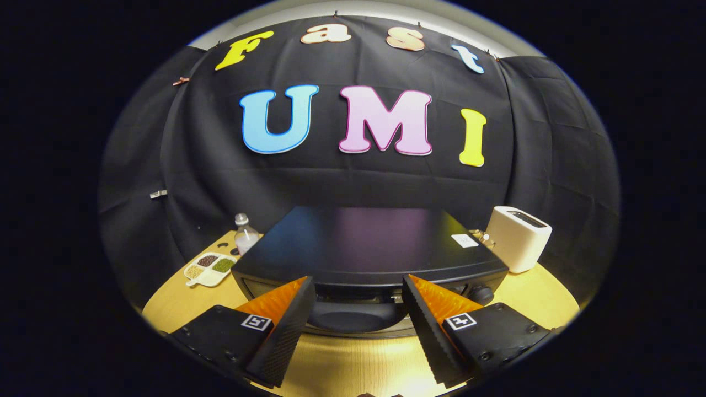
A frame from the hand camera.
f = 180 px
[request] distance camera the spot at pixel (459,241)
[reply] 0.217 meters.
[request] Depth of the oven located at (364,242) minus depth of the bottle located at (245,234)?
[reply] -0.083 meters.
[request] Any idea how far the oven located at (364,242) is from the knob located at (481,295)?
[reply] 0.169 meters.
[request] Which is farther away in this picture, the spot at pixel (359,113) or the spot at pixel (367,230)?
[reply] The spot at pixel (359,113).
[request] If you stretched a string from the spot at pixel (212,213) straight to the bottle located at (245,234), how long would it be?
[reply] 0.501 meters.
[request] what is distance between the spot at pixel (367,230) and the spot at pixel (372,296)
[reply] 0.120 meters.
